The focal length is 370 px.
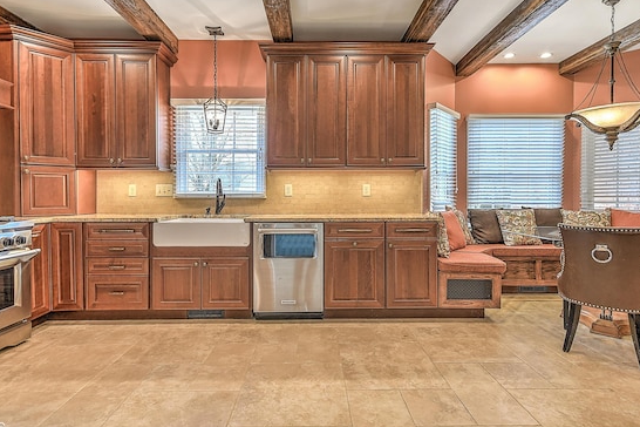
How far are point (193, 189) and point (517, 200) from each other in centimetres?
384

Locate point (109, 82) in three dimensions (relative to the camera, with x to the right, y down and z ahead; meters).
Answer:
(-1.93, -1.20, 3.39)

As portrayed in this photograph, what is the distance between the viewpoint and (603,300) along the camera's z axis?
244 cm

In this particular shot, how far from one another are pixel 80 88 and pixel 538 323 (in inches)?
179

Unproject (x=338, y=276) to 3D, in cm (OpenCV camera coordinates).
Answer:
(16, 54, 325)

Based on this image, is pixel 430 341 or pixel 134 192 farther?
pixel 134 192

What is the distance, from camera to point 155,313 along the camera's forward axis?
3307 millimetres

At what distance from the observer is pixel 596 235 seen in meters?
2.36

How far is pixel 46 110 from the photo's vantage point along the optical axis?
3.22 m

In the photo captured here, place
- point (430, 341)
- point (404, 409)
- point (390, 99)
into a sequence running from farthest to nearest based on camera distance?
point (390, 99), point (430, 341), point (404, 409)

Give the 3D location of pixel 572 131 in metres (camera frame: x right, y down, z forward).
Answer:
(3.15, -1.02, 4.63)

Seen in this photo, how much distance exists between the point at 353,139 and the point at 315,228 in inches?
36.8

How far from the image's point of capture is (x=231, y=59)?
3790mm

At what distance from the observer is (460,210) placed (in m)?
4.57

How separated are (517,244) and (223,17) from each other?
12.7 feet

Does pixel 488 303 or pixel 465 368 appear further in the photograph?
pixel 488 303

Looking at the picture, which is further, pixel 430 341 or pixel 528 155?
pixel 528 155

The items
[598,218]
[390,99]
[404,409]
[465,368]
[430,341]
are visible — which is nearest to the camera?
[404,409]

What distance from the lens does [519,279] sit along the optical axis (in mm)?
4110

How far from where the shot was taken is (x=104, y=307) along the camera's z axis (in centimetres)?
322

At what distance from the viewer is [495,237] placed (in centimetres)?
437

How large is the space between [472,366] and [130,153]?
328cm

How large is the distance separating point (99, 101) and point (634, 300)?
4406mm
